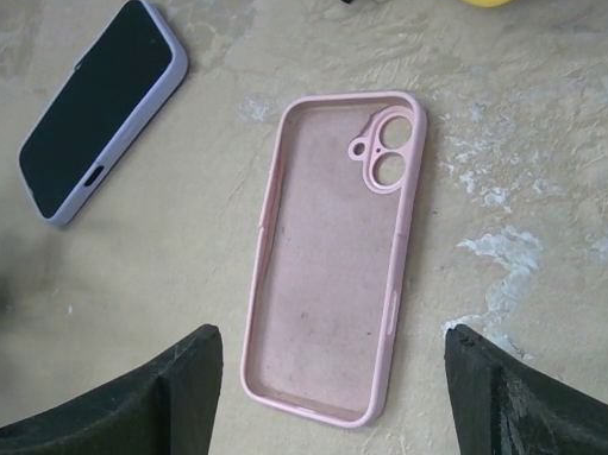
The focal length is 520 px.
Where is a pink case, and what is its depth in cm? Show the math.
Pixel: (334, 221)
Edge pixels: (306, 416), (355, 94)
Apparent size = sqrt((355 - 306)**2 + (416 - 94)**2) = 326 px
True size ~ 15.4 cm
Distance from the camera = focal length * true size / apparent size = 520 * 15.4 / 326 = 24.6 cm
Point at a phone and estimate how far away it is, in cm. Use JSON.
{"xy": [127, 75], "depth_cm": 31.6}
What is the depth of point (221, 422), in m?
0.271
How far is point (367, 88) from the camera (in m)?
0.250
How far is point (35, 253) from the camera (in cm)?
36.4
